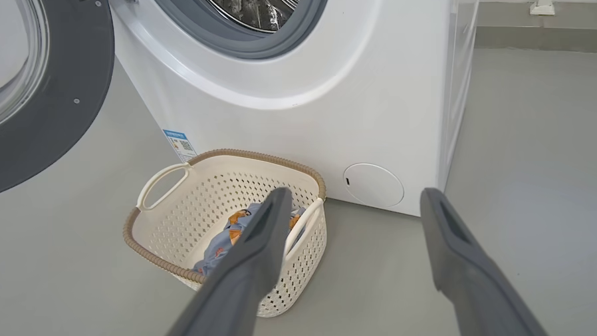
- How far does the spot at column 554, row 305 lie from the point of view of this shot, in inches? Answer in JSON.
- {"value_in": 15.6}
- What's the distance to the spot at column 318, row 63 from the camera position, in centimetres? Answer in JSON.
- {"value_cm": 43.9}
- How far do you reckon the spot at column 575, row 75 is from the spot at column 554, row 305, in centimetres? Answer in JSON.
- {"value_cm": 66.4}
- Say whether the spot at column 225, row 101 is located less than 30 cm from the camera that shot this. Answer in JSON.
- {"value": false}
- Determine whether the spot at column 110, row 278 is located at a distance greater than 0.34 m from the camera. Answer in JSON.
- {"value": true}
